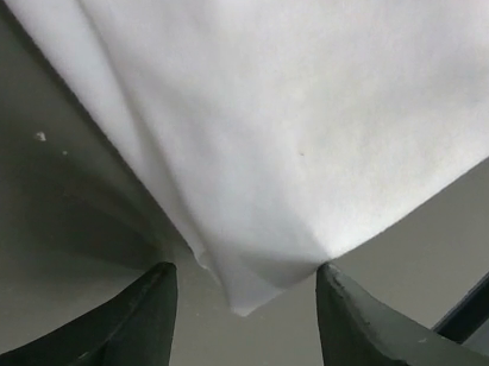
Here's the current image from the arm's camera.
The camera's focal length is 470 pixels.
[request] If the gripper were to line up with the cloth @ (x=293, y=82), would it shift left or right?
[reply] Right.
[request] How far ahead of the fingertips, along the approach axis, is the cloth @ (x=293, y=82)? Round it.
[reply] 0.03 m.
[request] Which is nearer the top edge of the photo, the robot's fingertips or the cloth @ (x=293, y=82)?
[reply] The cloth @ (x=293, y=82).
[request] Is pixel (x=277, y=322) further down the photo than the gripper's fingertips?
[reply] Yes.
